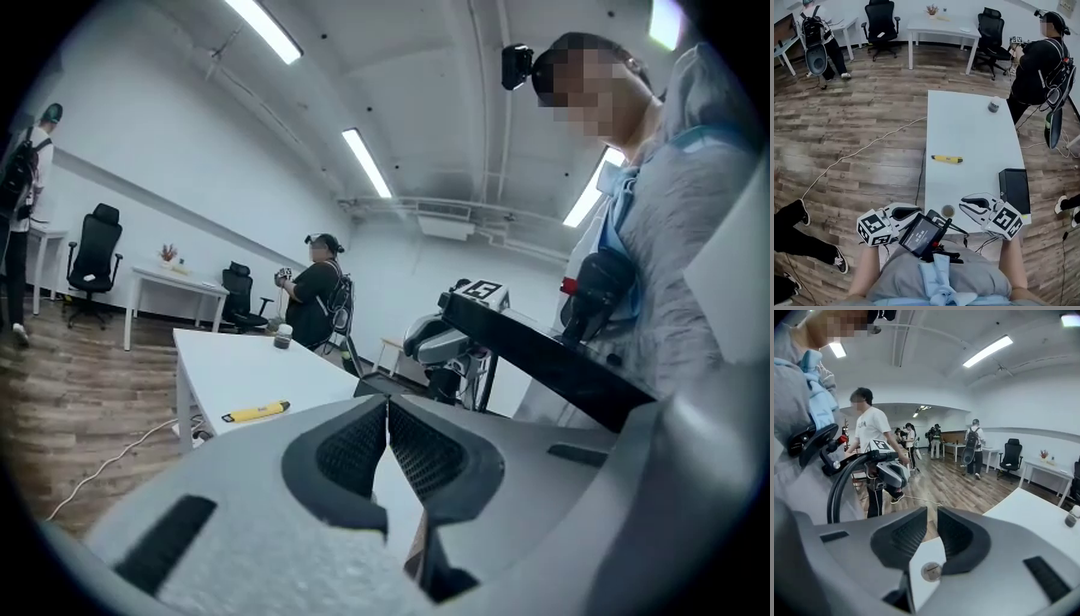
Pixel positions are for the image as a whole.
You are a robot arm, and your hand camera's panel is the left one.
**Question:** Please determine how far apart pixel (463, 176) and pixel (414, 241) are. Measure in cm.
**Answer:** ~161.1 centimetres

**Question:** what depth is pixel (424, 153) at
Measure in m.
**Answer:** Estimated at 2.157 metres.

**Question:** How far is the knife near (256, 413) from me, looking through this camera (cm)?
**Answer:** Roughly 30.8 centimetres.

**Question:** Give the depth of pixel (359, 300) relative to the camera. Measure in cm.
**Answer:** Maybe 390.2 centimetres.

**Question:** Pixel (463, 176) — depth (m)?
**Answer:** Its depth is about 2.310 metres.

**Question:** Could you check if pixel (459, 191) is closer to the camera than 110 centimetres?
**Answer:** nope

